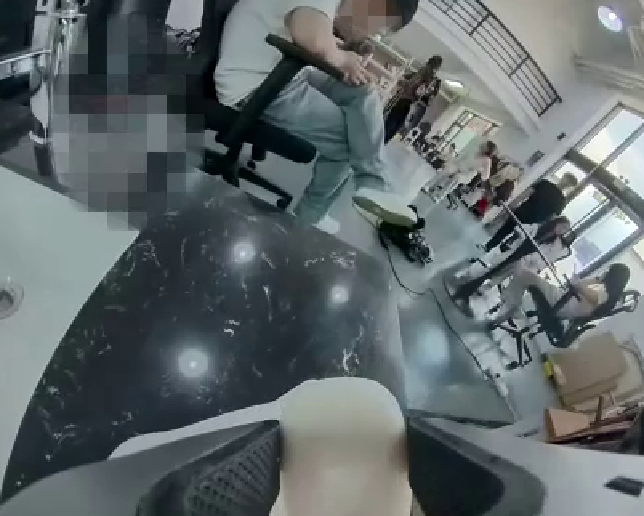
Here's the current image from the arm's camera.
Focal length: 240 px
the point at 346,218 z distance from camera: 65.5 inches
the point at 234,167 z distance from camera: 43.4 inches
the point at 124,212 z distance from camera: 7.9 inches
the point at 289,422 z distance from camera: 3.2 inches
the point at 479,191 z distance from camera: 179.6 inches
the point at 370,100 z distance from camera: 35.5 inches
